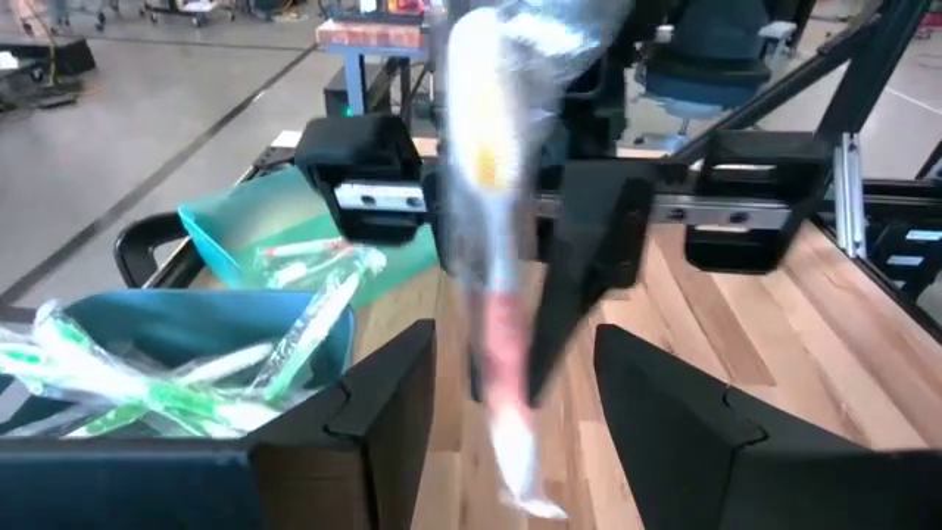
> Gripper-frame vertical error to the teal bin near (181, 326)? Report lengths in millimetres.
down 104
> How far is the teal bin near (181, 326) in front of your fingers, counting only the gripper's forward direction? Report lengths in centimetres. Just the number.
21.7
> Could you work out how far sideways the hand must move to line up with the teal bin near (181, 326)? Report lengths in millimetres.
left 227
